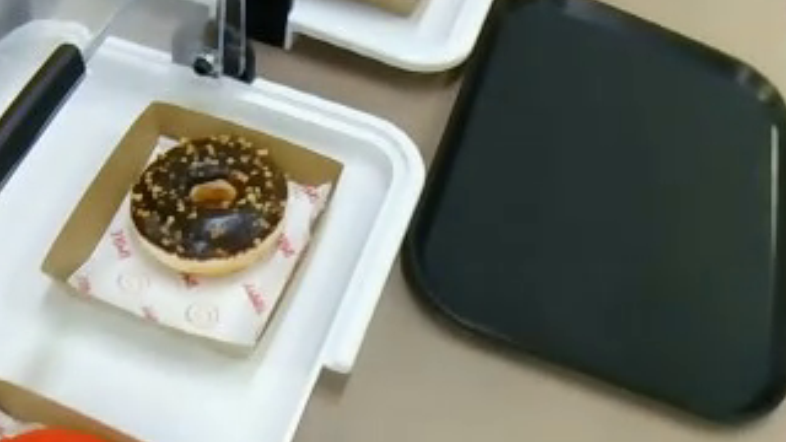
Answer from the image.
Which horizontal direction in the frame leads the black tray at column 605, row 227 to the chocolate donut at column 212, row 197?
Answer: left
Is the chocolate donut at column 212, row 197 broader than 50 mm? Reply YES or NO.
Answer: YES
